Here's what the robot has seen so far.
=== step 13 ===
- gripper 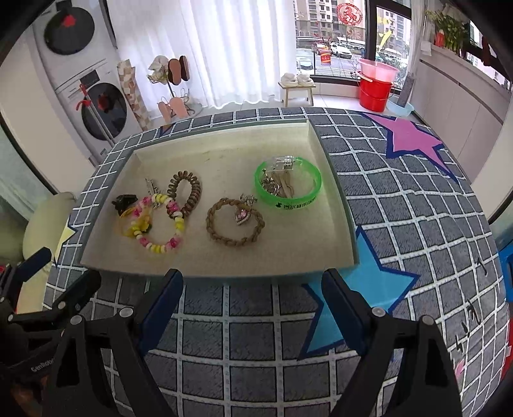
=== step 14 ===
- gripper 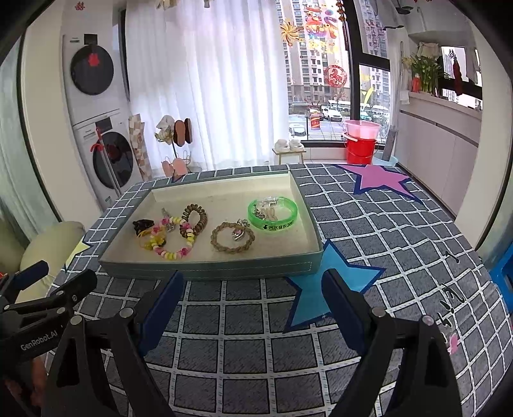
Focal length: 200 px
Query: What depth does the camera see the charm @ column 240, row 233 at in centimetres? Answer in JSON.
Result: {"answer_cm": 27}
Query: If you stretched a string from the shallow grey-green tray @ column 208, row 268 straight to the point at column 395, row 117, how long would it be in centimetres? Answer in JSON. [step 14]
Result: {"answer_cm": 227}
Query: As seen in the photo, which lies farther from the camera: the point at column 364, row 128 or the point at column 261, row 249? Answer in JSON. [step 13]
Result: {"answer": "point at column 364, row 128"}
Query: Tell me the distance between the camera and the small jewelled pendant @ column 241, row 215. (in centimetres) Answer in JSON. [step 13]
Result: {"answer_cm": 20}
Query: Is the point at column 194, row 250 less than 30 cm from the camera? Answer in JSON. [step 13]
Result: {"answer": true}
